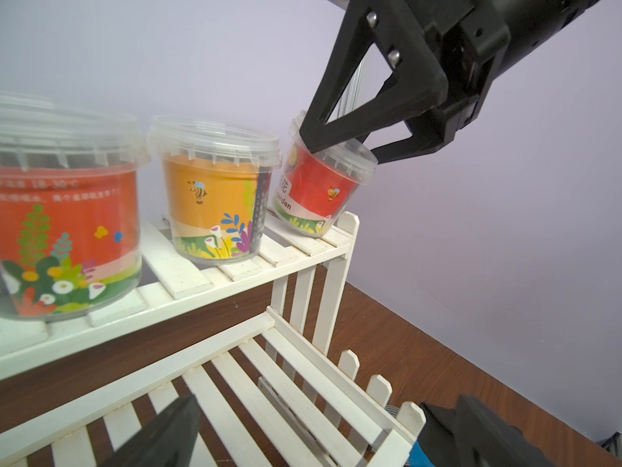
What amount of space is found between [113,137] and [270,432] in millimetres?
228

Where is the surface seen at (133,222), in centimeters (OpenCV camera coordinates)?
(-7.4, -0.4, 11.2)

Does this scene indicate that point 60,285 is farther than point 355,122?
No

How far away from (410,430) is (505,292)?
1.337 feet

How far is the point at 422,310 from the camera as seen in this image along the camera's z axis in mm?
612

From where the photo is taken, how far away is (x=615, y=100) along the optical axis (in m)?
0.380

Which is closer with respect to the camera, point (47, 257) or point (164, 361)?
point (47, 257)

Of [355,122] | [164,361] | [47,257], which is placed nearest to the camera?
[47,257]

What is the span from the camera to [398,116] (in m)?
0.138

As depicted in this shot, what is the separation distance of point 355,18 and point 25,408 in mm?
510

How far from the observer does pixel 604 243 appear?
0.397 m

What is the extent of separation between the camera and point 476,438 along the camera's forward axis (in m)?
0.073

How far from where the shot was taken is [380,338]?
52.3cm

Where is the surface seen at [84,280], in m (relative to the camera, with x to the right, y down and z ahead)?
(-0.084, 0.017, 0.100)

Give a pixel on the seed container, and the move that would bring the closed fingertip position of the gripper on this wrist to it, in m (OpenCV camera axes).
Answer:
(316, 193), offset (0.001, -0.082, 0.093)

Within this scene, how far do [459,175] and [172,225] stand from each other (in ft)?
1.782

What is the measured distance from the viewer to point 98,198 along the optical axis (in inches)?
3.72

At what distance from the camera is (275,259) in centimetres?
16.8
